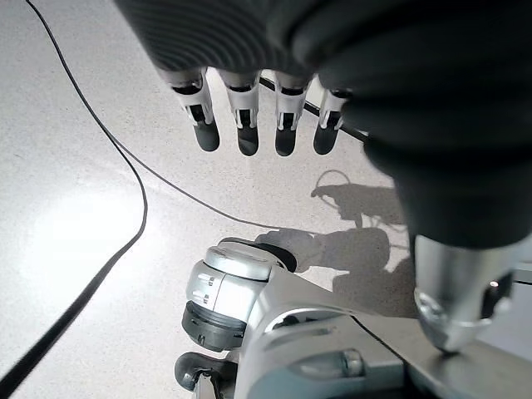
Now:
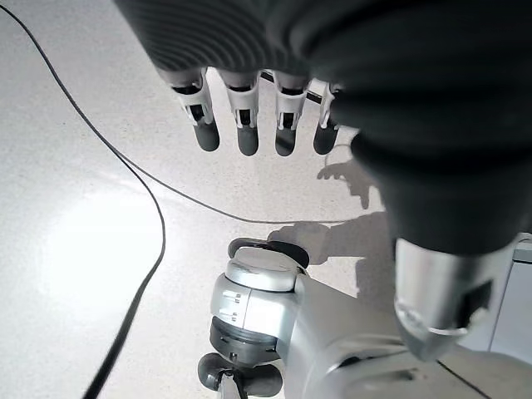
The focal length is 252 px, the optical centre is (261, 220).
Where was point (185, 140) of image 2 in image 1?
[185, 137]
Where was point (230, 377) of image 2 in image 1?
[208, 378]
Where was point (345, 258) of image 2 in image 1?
[332, 267]
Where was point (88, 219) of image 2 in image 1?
[79, 204]
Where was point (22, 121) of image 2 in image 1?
[25, 103]
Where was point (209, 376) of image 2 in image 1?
[185, 374]
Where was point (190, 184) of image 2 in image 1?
[186, 179]
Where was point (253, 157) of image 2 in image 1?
[250, 159]
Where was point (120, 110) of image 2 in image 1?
[124, 102]
